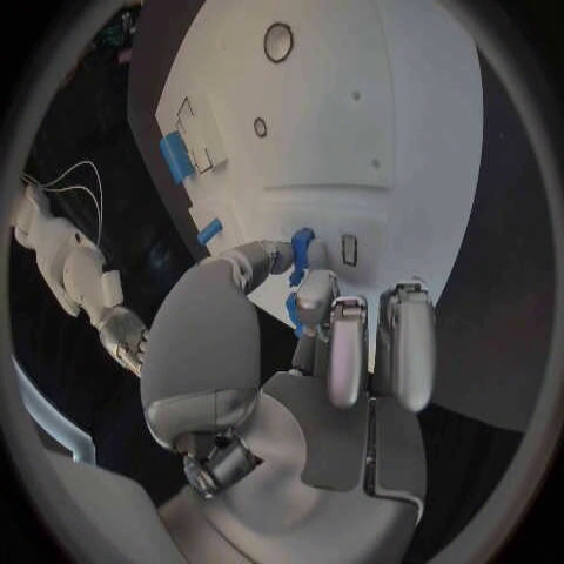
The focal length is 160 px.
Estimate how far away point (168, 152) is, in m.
0.165
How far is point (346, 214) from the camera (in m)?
0.107
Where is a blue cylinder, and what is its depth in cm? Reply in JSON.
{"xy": [214, 226], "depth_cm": 21.1}
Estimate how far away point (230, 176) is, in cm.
16.1
